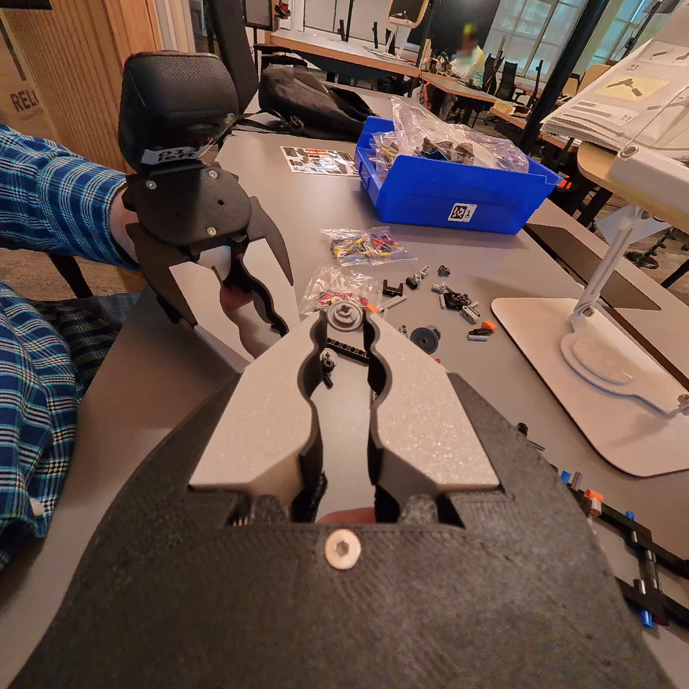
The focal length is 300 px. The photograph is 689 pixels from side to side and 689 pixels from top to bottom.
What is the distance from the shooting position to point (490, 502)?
0.06 meters

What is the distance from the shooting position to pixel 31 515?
5.70 inches

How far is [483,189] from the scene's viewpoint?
462 mm

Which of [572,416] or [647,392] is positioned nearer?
[572,416]

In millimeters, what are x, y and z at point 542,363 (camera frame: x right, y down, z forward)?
(210, 20, 316)

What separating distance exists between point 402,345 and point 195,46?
629.5 centimetres

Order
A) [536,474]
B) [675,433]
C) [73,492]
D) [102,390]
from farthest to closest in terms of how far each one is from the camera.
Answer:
[675,433] > [102,390] > [73,492] > [536,474]

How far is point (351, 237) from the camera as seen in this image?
42.4 cm

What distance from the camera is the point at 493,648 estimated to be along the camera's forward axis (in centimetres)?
4.0

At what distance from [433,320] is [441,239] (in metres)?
0.21

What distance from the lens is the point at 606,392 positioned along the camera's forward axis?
0.993 feet

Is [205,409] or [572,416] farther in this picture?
[572,416]

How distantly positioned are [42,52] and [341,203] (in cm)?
53.4

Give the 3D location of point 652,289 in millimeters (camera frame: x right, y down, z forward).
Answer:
(507, -92, 488)

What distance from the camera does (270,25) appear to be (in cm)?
207.5

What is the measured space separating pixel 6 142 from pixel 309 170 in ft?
1.45

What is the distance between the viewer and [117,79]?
511mm

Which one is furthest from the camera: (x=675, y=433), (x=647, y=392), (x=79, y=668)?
(x=647, y=392)

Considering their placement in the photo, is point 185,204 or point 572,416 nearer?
point 185,204

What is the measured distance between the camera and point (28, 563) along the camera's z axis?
0.507 ft

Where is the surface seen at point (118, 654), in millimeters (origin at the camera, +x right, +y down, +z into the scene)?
(-29, 40, 39)

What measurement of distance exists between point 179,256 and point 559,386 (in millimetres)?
351

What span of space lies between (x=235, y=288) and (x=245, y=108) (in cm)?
99.3
